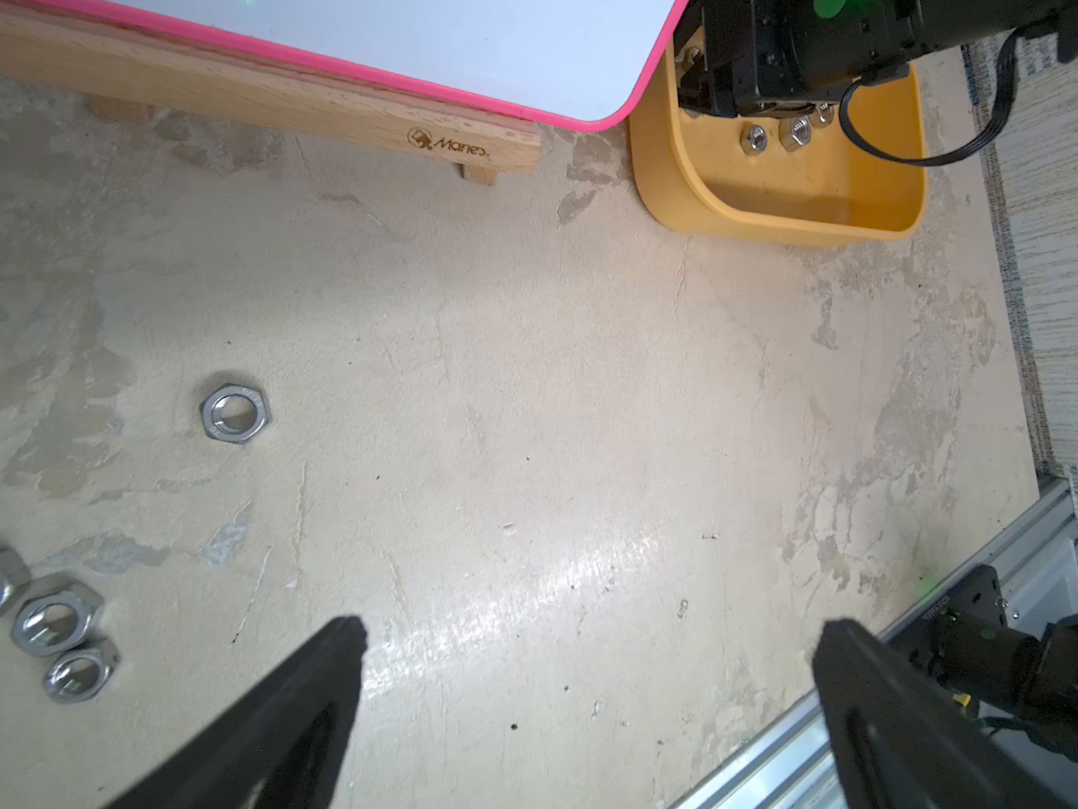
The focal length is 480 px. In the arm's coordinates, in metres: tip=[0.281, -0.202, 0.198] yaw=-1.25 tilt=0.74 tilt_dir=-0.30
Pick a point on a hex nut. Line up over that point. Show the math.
Hex nut: pixel (79, 672)
Where the gripper would land: (441, 508)
Offset right in the picture ≈ -0.137 m
Offset up in the picture ≈ -0.049 m
Picture right, in the arm's axes = (cos(yaw), sin(yaw)) = (cos(-1.25), sin(-1.25)) = (0.315, -0.949)
Picture up, in the arm's axes = (-sin(yaw), cos(yaw)) = (0.949, 0.315)
Move = offset right × picture right + offset up × picture up = -0.137 × (0.315, -0.949) + (-0.049) × (0.949, 0.315) = (-0.090, 0.115) m
Goal = tip + move = (0.281, -0.202) + (-0.090, 0.115) = (0.191, -0.087) m
Distance to move = √((-0.090)² + 0.115²) = 0.146 m
Lined up already (within 0.02 m)? 0.146 ≥ 0.02, so no
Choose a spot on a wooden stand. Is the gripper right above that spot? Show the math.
Wooden stand: pixel (136, 73)
Where the gripper would land: (441, 508)
Offset right in the picture ≈ -0.117 m
Offset up in the picture ≈ 0.156 m
Picture right, in the arm's axes = (cos(yaw), sin(yaw)) = (cos(-1.25), sin(-1.25)) = (0.315, -0.949)
Picture up, in the arm's axes = (-sin(yaw), cos(yaw)) = (0.949, 0.315)
Move = offset right × picture right + offset up × picture up = -0.117 × (0.315, -0.949) + 0.156 × (0.949, 0.315) = (0.111, 0.160) m
Goal = tip + move = (0.281, -0.202) + (0.111, 0.160) = (0.392, -0.042) m
Distance to move = √(0.111² + 0.160²) = 0.195 m
Lined up (within 0.02 m)? 0.195 ≥ 0.02, so no
